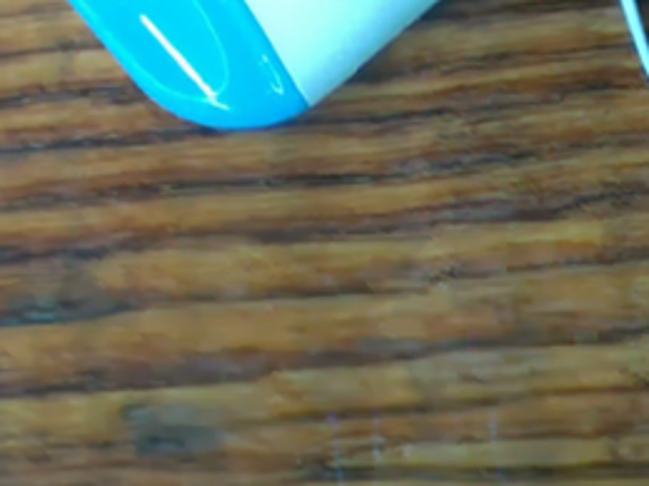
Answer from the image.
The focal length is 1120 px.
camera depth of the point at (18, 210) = 44 centimetres
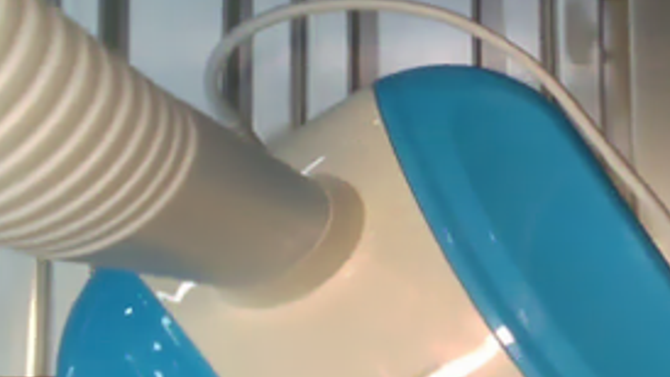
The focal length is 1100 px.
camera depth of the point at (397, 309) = 30 centimetres
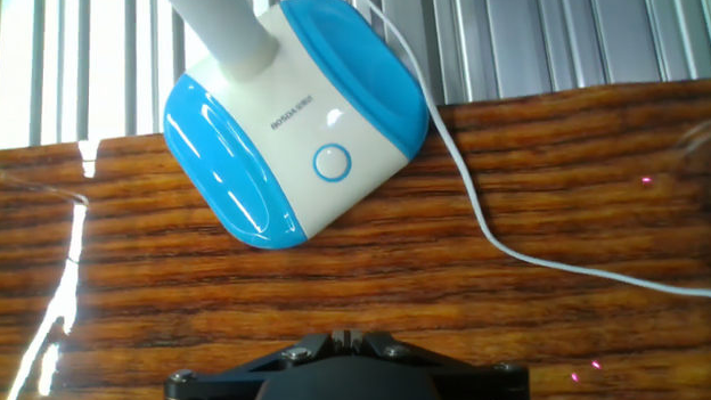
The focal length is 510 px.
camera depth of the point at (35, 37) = 42 centimetres
